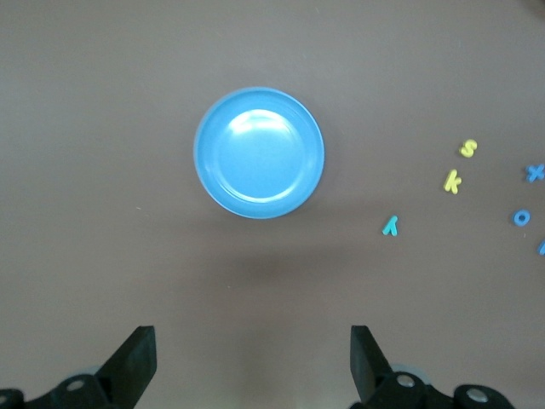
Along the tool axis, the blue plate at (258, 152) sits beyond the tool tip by 36.8 cm.
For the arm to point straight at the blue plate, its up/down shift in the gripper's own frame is 11.7 cm up.
